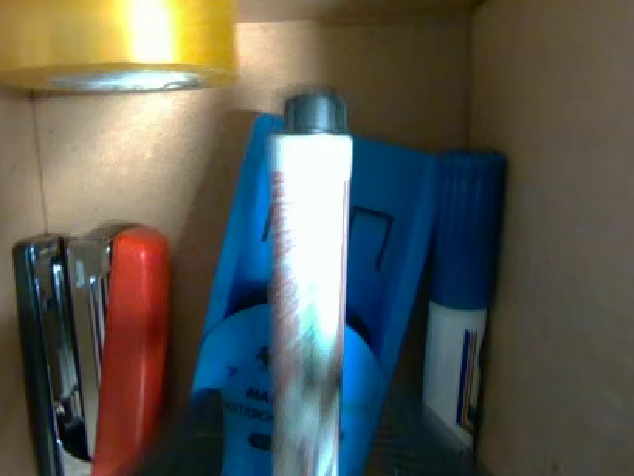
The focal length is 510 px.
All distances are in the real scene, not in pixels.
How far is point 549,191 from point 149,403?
121 millimetres

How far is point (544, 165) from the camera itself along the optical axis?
0.317 ft

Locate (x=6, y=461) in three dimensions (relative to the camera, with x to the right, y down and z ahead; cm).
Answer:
(-8.9, 6.4, 14.0)

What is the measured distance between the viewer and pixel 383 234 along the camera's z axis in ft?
0.441

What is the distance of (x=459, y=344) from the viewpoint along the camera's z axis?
129mm

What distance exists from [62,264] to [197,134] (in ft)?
0.180

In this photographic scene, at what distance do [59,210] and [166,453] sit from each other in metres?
0.111

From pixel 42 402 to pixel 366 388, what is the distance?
96 mm

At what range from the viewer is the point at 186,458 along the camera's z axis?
0.068 meters

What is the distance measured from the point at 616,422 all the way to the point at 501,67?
0.256 ft

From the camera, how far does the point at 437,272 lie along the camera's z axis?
131 mm

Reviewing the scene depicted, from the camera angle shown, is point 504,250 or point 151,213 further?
point 151,213

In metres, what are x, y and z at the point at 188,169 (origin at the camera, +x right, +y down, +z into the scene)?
(-0.038, -0.020, 0.149)

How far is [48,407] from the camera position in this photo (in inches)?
5.80

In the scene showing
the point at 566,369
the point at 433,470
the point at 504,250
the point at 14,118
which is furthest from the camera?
the point at 14,118

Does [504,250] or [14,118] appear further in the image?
[14,118]

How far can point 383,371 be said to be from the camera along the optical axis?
13.3cm

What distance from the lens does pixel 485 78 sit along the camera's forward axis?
0.128 metres

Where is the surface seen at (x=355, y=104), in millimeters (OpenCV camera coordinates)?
(11, -38, 144)

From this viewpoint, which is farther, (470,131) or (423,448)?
(470,131)

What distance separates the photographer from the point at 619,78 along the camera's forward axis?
0.071 meters

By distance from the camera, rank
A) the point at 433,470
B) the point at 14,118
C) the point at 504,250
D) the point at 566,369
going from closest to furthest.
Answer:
1. the point at 433,470
2. the point at 566,369
3. the point at 504,250
4. the point at 14,118

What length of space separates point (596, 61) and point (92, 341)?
14.0cm
